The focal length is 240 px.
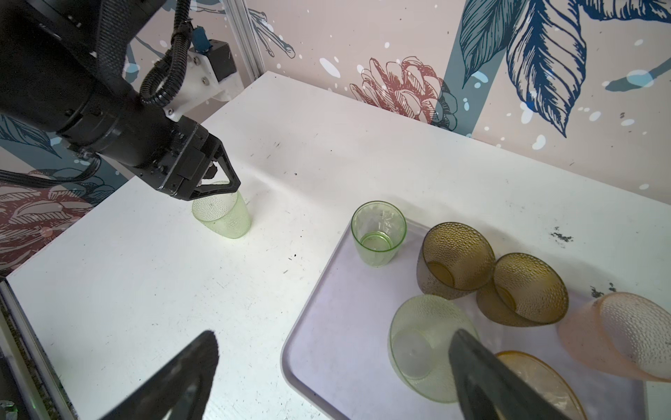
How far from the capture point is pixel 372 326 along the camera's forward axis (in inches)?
12.75

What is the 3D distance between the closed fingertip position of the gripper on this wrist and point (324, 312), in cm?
26.2

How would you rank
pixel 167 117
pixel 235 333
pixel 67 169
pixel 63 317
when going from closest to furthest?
pixel 167 117, pixel 235 333, pixel 63 317, pixel 67 169

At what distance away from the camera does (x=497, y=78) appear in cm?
41.7

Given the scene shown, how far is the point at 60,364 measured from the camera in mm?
340

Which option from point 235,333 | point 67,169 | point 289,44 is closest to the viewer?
point 235,333

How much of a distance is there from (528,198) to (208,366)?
0.501 meters

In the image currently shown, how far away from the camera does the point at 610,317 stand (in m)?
0.237

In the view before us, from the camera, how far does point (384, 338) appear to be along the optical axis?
31.5 cm

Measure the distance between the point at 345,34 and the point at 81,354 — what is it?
0.706m

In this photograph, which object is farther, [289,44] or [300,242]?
[289,44]

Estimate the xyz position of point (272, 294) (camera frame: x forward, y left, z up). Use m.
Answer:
(0.362, 0.095, -0.127)

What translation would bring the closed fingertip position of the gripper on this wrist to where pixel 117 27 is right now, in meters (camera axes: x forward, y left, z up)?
(0.051, 0.133, 0.154)

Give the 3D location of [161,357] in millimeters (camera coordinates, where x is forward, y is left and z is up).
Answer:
(332, 244, -200)

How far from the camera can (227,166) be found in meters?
0.266

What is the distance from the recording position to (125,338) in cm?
35.0

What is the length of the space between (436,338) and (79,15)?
33.2 cm

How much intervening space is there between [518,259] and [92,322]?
613 mm

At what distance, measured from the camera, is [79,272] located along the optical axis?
414 millimetres

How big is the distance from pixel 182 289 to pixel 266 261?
0.139 m

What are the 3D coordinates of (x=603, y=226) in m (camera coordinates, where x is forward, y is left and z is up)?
(0.368, -0.421, -0.031)

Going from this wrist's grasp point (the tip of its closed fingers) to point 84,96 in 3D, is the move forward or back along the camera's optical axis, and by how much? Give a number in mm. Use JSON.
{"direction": "forward", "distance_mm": 64}

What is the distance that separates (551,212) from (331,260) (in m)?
0.369

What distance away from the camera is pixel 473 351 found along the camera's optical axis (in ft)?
0.263

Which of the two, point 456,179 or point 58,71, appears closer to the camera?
point 58,71

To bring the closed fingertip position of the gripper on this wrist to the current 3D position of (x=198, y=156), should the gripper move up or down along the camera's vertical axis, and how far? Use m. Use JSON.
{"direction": "up", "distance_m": 0.094}

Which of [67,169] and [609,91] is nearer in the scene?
[609,91]
